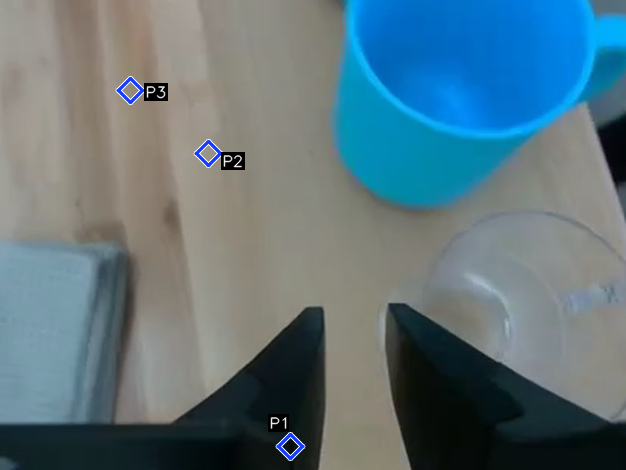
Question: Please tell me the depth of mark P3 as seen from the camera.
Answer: The estimated depth of mark P3 from the camera is 418 mm.

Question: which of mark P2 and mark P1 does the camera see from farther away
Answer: Seen from the camera, of mark P2 and mark P1 the further one is mark P2.

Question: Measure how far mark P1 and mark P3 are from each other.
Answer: The real-world distance between mark P1 and mark P3 is approximately 419 mm.

